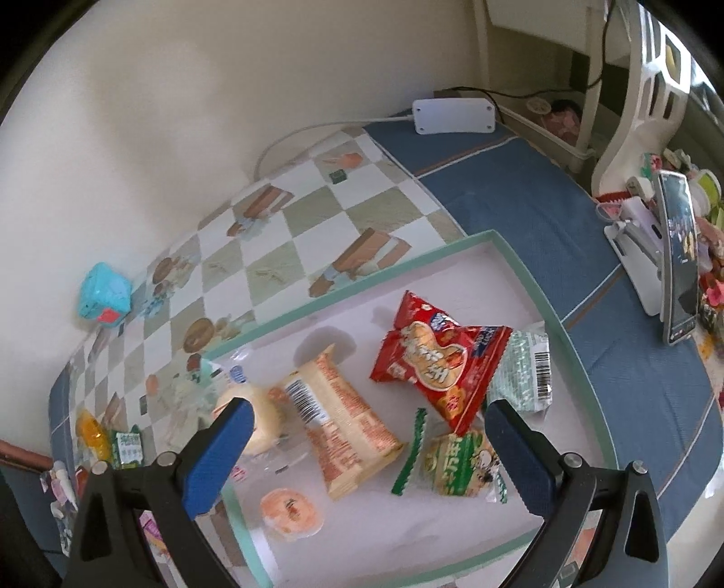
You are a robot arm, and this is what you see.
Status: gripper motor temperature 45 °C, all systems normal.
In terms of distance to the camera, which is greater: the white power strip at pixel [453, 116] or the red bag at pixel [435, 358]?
white power strip
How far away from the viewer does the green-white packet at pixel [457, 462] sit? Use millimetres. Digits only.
156
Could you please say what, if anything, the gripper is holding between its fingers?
The gripper does not appear to be holding anything.
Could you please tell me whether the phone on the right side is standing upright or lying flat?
The phone is standing upright.
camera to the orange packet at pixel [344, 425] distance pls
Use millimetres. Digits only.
170
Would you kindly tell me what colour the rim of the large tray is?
Pale green
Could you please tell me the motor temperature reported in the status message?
The reported gripper motor temperature is 45 °C.
